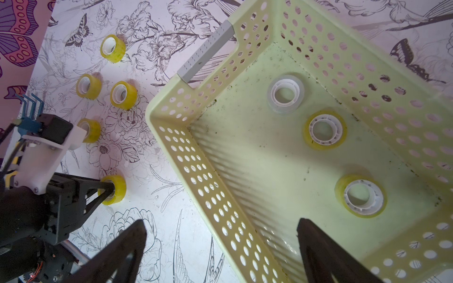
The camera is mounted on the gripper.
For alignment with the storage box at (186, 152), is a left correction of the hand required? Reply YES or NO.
YES

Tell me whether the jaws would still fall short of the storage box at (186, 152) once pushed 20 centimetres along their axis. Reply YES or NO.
NO

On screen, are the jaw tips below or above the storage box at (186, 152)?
below

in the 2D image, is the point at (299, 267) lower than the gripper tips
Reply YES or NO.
YES

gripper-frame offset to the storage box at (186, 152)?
5.1 centimetres to the left, 2.2 centimetres down and 12.2 centimetres forward

